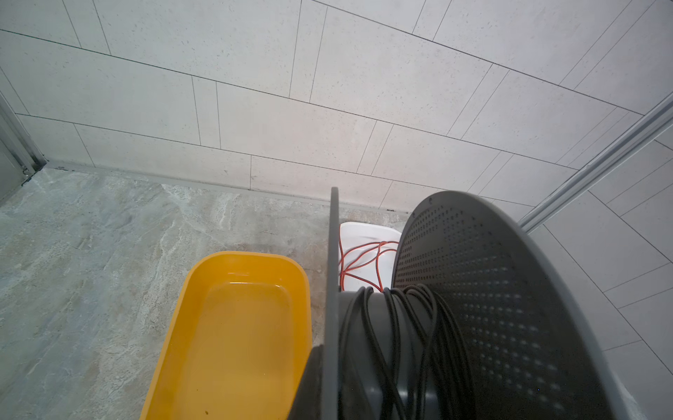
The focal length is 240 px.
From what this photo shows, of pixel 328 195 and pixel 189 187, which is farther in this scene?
pixel 328 195

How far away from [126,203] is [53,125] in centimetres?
18.0

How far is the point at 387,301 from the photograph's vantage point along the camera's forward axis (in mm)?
121

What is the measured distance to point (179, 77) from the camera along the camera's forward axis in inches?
15.20

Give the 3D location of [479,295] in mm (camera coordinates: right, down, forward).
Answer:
(63, 28, 96)

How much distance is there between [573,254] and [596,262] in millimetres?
45

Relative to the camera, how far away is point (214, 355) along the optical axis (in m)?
0.312

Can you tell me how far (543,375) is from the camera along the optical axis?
0.068 meters

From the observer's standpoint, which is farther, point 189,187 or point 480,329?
point 189,187

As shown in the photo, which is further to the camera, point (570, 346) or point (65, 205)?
point (65, 205)

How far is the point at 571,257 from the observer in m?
0.603

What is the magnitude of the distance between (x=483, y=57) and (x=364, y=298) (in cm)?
47.9

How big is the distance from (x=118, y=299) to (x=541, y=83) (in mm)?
776

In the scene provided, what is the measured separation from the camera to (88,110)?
408mm

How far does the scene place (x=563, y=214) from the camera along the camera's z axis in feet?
2.055

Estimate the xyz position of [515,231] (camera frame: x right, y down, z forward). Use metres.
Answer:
(0.067, 0.002, 0.083)

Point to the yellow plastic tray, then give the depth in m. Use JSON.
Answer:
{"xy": [233, 327], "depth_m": 0.339}

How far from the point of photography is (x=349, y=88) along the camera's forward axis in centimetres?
41.8
